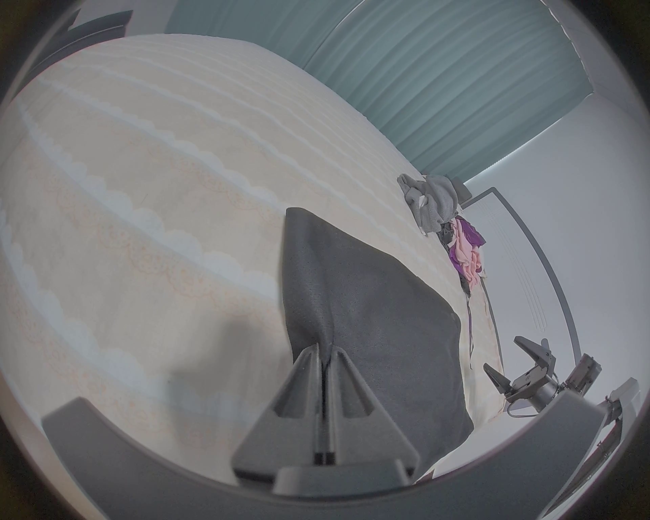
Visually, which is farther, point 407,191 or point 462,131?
point 462,131

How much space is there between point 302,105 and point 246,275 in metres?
0.410

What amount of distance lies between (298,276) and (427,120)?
1684mm

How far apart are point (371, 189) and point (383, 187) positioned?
0.064 meters

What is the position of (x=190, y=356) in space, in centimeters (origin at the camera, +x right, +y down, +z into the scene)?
(-6.8, 4.9, 6.9)

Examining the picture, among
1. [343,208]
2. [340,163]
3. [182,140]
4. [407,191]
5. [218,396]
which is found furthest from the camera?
[407,191]

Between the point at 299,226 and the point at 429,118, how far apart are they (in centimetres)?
164.6

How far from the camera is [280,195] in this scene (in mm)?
155

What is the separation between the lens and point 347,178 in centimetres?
26.0

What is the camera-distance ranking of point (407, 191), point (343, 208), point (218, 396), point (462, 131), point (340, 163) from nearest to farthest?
point (218, 396) < point (343, 208) < point (340, 163) < point (407, 191) < point (462, 131)

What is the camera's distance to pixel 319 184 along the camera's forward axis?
20.2cm

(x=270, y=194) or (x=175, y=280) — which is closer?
(x=175, y=280)

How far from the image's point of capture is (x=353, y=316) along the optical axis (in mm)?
139

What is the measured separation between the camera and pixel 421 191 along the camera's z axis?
45.9 centimetres

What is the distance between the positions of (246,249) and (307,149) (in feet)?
0.631

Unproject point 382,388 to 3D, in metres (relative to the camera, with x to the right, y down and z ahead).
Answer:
(0.049, 0.108, 0.125)

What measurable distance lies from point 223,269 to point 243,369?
60 mm

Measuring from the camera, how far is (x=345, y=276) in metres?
0.152

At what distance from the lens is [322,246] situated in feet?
0.485

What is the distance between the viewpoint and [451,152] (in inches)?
47.01

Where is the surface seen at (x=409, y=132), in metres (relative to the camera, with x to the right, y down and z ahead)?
(0.703, -1.055, 1.166)

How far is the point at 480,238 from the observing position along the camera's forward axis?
50.5 centimetres

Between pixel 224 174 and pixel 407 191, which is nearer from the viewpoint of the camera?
pixel 224 174
